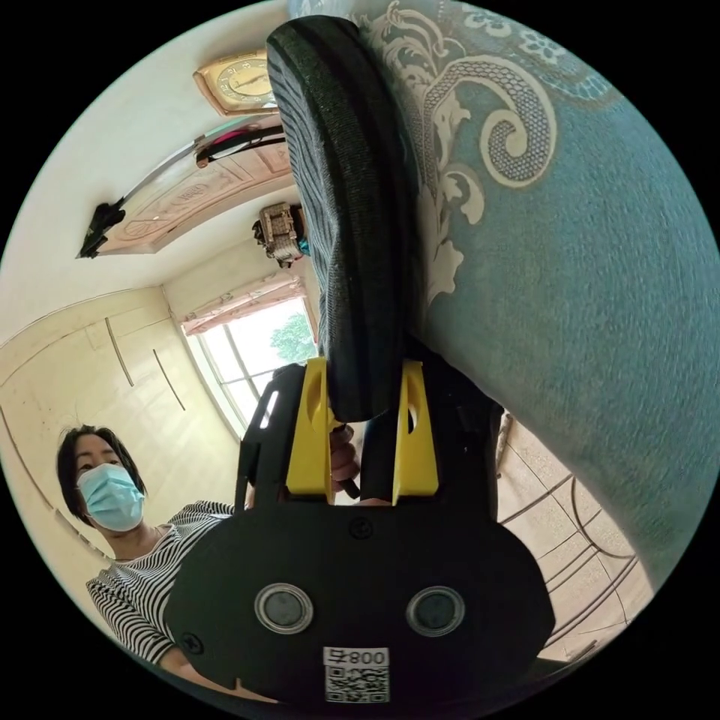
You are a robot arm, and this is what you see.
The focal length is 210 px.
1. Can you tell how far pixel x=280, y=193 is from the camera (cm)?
144.9
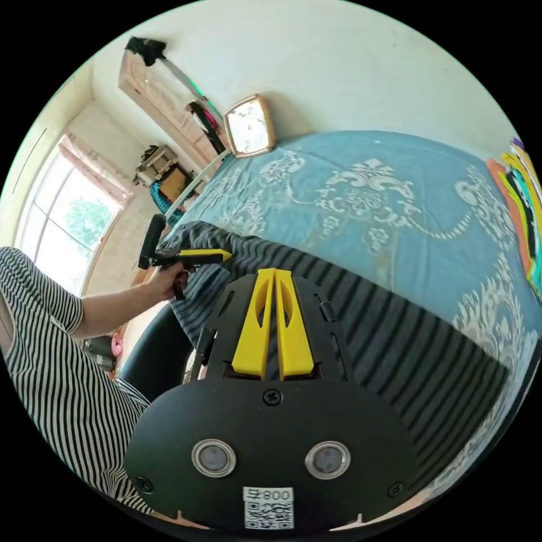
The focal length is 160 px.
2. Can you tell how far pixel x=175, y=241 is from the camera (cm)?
59.2
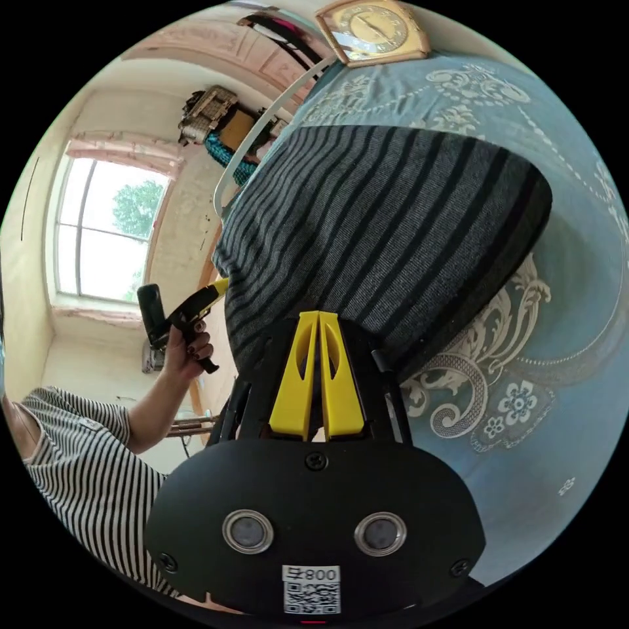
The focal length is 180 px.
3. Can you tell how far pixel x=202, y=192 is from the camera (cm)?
188.0
